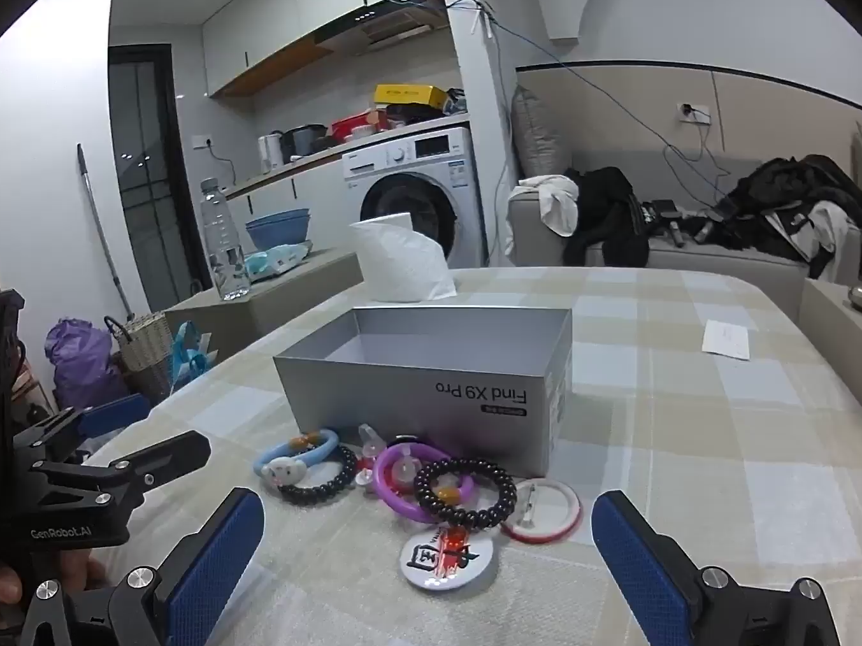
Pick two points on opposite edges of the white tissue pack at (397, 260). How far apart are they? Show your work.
Actual span ≈ 12.8 cm
Endpoints: (360, 269), (443, 250)
Span in pixels = √((443 - 360)² + (269 - 250)²) = 85 px
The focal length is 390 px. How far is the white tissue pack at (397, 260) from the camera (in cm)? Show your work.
Depth = focal length · actual span / span in pixels = 390 · 12.8 / 85 = 58.7 cm
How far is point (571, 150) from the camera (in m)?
1.564
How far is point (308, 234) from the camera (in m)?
1.919
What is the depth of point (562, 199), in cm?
113.2
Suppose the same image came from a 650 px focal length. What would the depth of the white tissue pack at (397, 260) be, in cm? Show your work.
Depth = focal length · actual span / span in pixels = 650 · 12.8 / 85 = 97.9 cm
